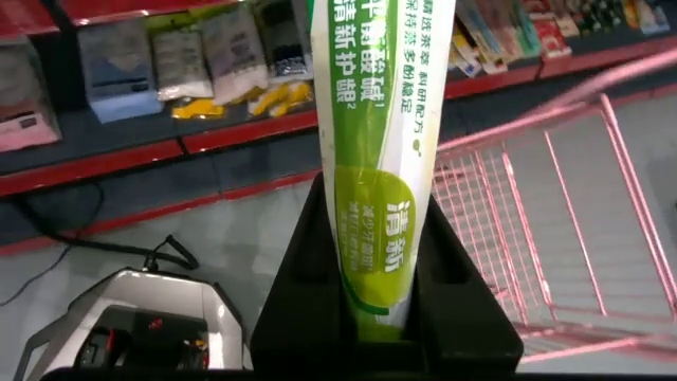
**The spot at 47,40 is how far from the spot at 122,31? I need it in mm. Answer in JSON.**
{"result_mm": 141}

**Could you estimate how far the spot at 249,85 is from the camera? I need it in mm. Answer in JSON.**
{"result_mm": 665}

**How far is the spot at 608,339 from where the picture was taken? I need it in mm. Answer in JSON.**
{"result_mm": 563}

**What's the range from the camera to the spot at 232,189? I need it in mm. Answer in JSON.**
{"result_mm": 1070}

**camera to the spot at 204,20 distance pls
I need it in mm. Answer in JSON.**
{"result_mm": 728}

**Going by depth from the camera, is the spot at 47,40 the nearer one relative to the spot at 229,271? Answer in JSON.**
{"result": true}

